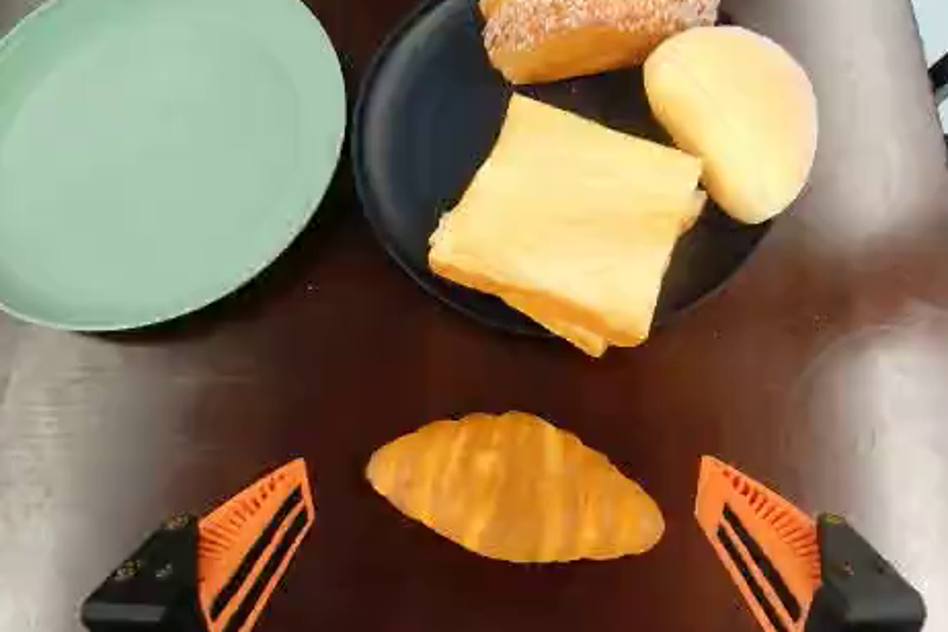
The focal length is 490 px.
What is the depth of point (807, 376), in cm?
26.6
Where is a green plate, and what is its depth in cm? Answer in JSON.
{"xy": [140, 146], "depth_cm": 29.6}
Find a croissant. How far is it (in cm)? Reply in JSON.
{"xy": [505, 485], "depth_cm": 21.6}
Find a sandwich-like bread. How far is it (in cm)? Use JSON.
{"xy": [733, 99], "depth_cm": 24.4}
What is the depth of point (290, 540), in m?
0.165
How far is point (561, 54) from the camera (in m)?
0.283
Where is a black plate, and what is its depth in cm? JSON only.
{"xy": [431, 103], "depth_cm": 30.4}
